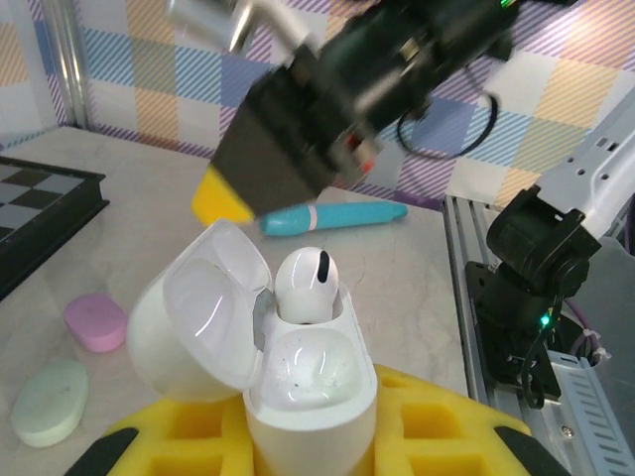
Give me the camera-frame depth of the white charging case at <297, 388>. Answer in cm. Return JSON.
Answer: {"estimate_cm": 5.7}
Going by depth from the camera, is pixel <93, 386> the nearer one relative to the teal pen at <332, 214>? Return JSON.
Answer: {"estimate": true}
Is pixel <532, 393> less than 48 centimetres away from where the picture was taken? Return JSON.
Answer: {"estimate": true}
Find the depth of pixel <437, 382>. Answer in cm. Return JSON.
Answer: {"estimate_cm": 36.4}
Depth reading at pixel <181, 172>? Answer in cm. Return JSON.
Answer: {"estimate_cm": 63.7}
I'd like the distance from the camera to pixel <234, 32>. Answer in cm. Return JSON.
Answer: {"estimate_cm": 18.9}
